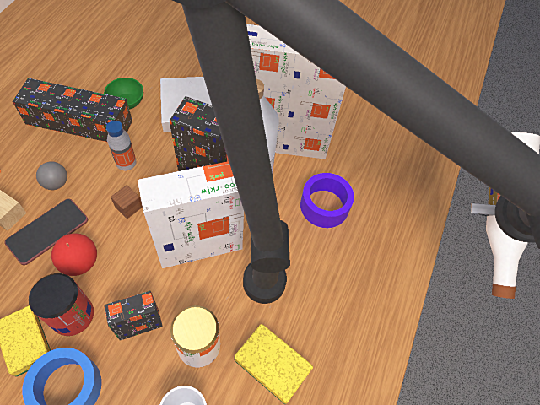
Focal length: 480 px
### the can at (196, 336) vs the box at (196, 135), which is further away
The box

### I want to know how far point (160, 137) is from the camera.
1.050 meters

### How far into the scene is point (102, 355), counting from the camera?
0.812 meters

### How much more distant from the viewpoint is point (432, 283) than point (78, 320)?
1.043 meters

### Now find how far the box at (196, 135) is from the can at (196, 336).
0.358 meters

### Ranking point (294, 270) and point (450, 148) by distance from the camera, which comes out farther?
Point (294, 270)

